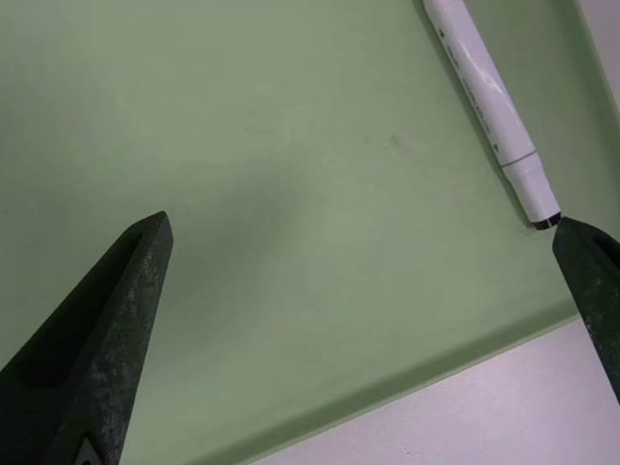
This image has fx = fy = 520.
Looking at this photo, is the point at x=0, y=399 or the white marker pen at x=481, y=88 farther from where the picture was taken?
Looking at the point at x=0, y=399 and the white marker pen at x=481, y=88, the one further back is the white marker pen at x=481, y=88.
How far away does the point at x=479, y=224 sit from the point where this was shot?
The point at x=479, y=224 is at a depth of 25.6 cm.
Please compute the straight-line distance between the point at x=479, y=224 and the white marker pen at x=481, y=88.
The distance of the point at x=479, y=224 from the white marker pen at x=481, y=88 is about 6.6 cm.
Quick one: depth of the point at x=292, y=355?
Measured from the camera, the point at x=292, y=355 is 24.7 cm away.
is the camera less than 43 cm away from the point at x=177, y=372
Yes
